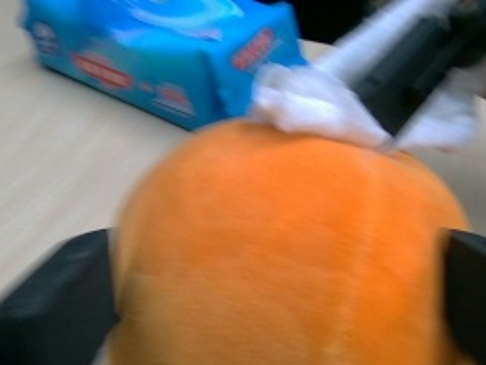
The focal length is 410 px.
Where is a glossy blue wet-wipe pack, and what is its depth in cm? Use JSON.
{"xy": [172, 54], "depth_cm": 25.6}
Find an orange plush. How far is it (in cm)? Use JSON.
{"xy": [280, 345], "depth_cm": 7.9}
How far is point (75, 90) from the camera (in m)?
0.325
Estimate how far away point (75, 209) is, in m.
0.233
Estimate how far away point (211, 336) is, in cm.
8.1
